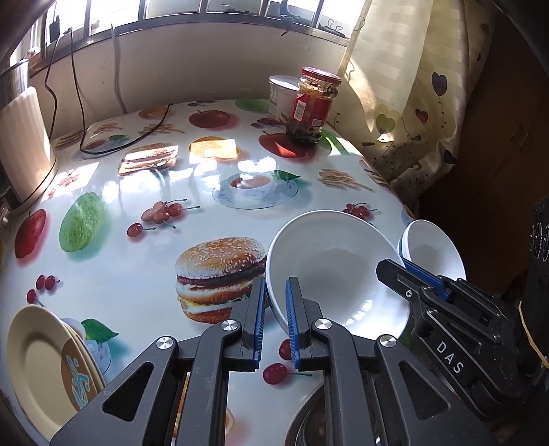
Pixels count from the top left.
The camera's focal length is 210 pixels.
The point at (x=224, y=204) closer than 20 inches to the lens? yes
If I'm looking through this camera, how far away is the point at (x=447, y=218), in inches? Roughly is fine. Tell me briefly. Close to 27 inches.
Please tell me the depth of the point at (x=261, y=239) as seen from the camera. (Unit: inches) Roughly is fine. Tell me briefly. About 9 inches.
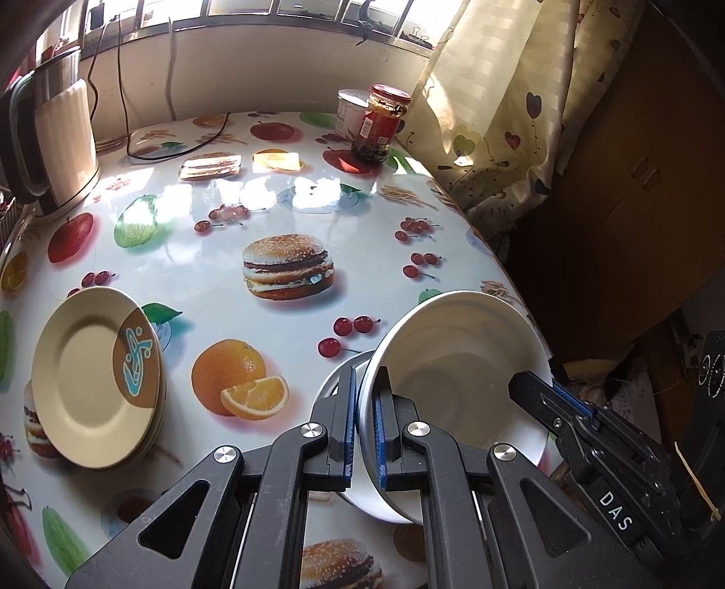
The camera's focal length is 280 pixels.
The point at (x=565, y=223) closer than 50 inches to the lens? yes
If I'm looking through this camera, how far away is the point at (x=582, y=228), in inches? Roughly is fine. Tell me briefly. Close to 28 inches.
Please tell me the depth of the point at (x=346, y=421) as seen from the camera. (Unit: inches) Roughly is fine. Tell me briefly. About 3 inches.
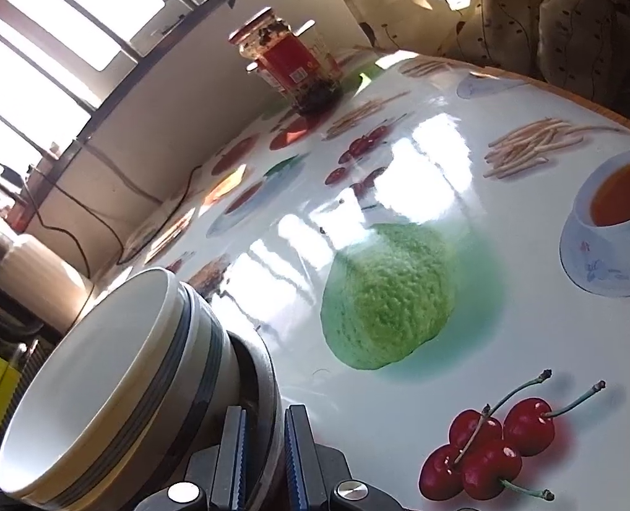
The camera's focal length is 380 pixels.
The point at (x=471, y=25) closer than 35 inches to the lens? yes
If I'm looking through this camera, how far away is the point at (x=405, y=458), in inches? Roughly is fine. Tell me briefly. Close to 5 inches.
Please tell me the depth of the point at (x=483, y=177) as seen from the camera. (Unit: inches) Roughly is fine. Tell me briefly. About 7 inches.
